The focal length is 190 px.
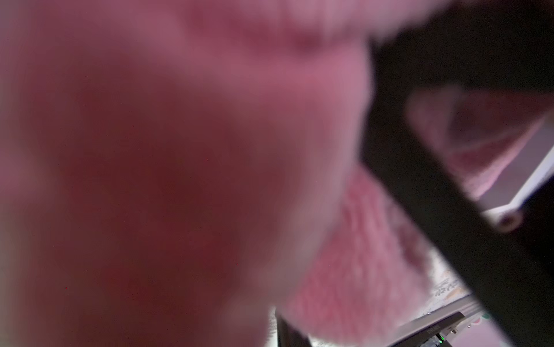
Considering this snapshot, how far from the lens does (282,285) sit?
0.288 feet

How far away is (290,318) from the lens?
0.069m

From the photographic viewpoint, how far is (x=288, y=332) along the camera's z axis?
63mm

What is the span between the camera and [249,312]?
83mm

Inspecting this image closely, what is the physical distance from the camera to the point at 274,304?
8.7 cm

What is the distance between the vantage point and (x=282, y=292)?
0.089 meters
